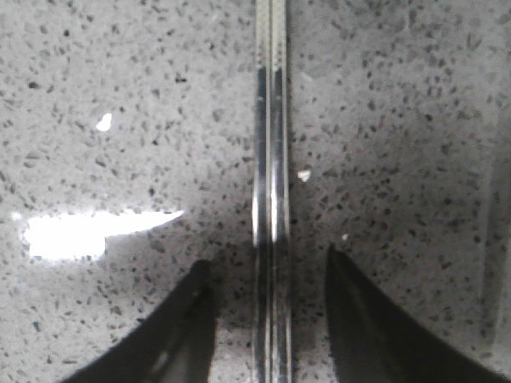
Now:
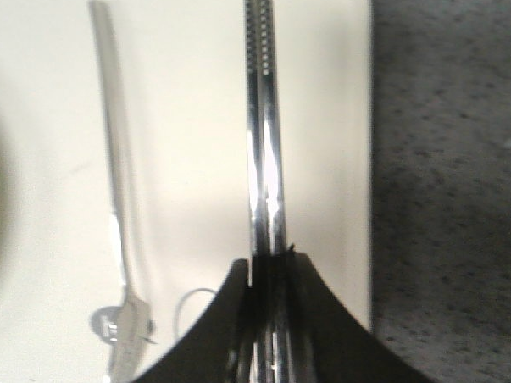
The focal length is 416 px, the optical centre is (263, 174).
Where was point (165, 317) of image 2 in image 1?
out of view
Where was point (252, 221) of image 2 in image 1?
moved
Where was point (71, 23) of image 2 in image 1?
out of view
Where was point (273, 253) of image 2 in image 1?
moved
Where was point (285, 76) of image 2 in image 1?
out of view
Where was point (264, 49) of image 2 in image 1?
moved
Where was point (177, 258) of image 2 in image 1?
out of view
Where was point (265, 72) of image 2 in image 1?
moved
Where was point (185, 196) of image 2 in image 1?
out of view
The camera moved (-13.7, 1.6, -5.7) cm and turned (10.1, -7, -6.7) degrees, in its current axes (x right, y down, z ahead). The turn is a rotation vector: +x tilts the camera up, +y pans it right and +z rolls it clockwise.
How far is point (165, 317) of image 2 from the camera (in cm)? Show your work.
Match in image 1: out of view, so can't triangulate
Depth by eye ≈ 19.7 cm
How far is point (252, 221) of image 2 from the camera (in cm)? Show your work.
Match in image 1: it moved, so can't triangulate
Depth by eye ≈ 10.9 cm
